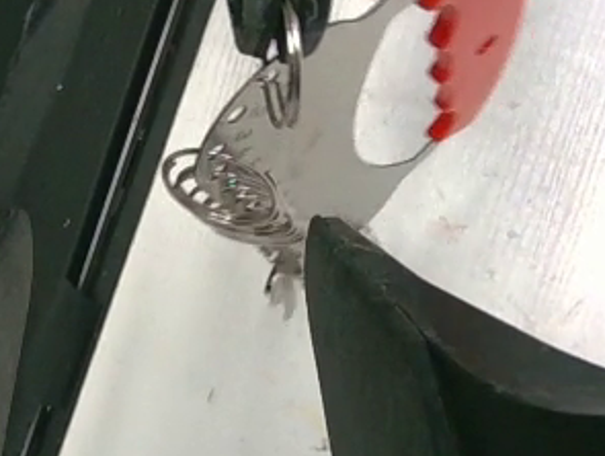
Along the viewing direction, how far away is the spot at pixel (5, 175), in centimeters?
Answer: 37.1 centimeters
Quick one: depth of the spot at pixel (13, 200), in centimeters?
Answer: 37.0 centimeters
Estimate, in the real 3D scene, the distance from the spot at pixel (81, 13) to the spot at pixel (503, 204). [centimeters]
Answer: 20.6 centimeters
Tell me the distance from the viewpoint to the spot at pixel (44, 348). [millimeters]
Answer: 370 millimeters
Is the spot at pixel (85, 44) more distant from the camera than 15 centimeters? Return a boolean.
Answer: True
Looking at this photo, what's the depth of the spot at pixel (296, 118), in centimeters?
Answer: 14.3 centimeters
